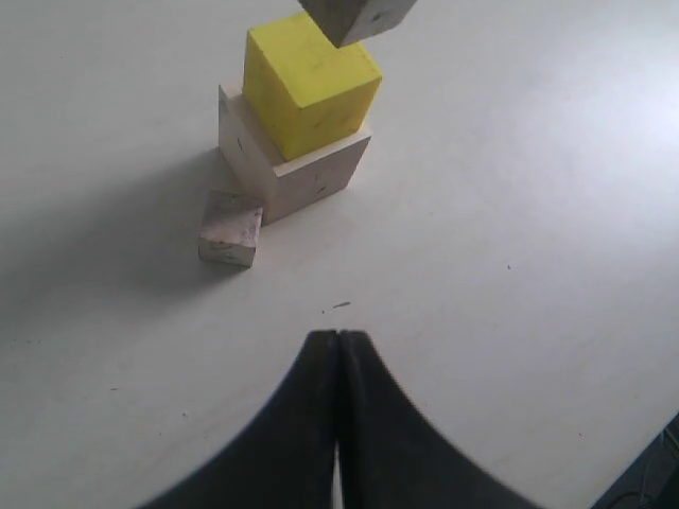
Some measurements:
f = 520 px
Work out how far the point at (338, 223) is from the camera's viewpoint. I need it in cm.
42.3 centimetres
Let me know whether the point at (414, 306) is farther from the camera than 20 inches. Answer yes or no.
No
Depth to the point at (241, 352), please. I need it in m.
0.366 metres
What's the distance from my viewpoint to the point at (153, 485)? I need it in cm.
32.3 centimetres
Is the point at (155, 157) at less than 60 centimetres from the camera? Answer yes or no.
Yes
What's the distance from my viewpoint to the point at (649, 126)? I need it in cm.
54.3 centimetres
